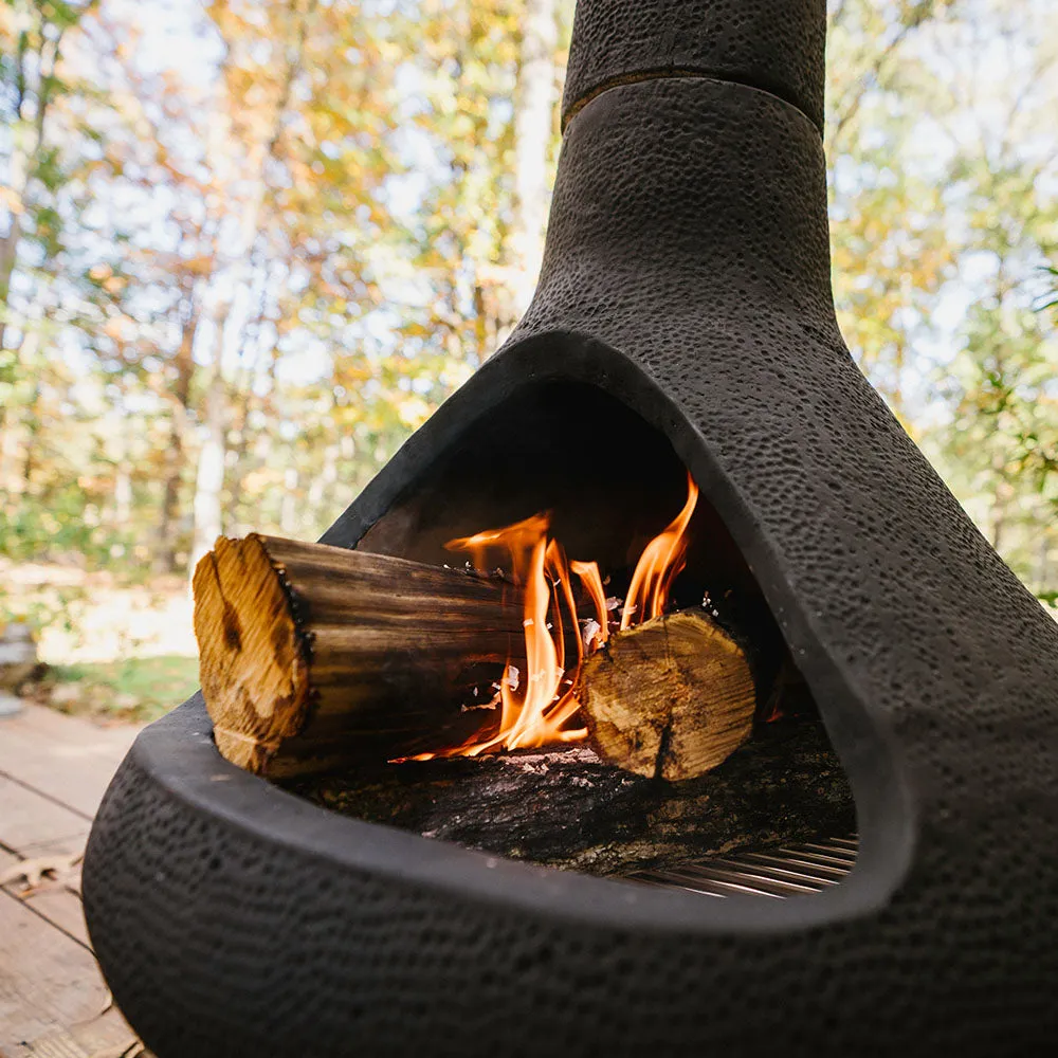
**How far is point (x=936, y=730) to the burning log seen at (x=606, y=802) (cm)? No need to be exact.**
27 cm

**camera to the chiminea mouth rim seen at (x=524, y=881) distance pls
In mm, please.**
486 mm

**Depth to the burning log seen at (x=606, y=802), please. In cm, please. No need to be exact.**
72 cm

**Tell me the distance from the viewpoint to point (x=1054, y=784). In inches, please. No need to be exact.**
21 in

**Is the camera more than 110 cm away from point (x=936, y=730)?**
no

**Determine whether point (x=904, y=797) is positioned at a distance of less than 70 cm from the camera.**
yes

